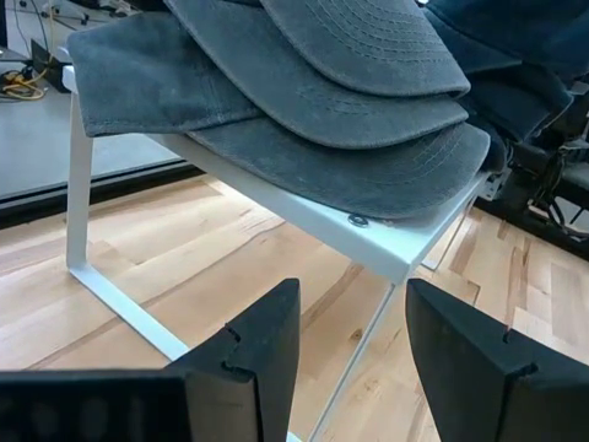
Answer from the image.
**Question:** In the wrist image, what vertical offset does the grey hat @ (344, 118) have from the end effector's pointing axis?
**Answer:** Up: 1.5 inches.

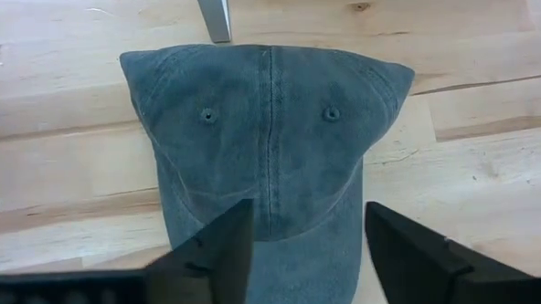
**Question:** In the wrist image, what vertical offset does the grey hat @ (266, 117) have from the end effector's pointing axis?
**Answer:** Up: 1.0 inches.

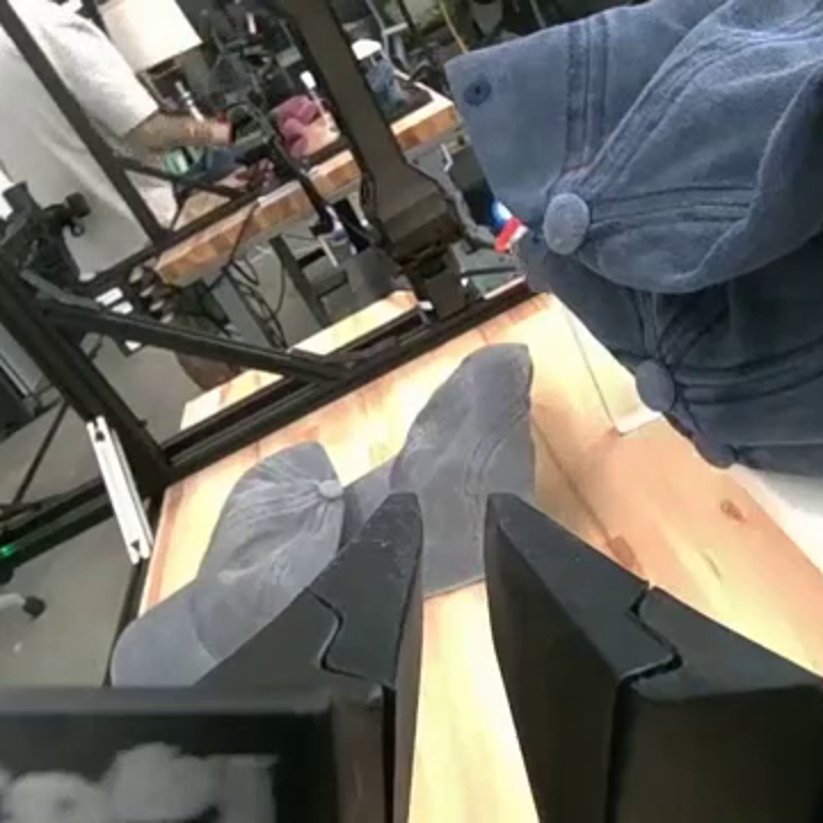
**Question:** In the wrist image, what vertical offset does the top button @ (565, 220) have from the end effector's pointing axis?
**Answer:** Up: 1.3 inches.

